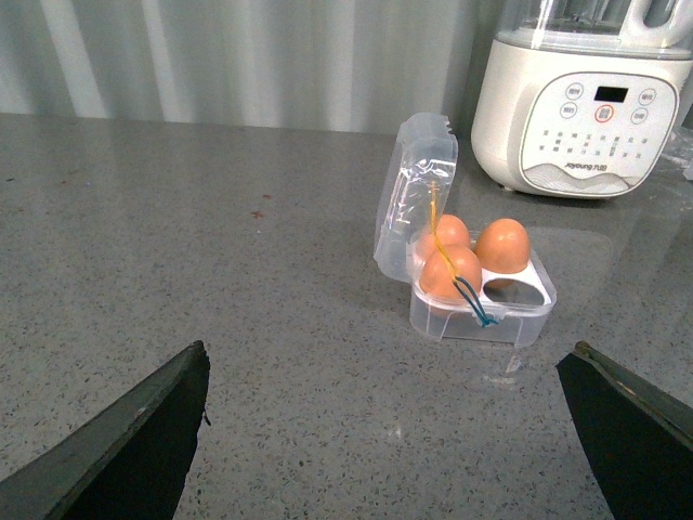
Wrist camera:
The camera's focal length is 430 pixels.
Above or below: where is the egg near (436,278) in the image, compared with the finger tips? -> above
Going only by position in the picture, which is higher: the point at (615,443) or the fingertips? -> the fingertips
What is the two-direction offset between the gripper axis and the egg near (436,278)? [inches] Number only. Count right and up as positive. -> (+2.1, -3.4)
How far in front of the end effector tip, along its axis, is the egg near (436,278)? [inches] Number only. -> 6.9
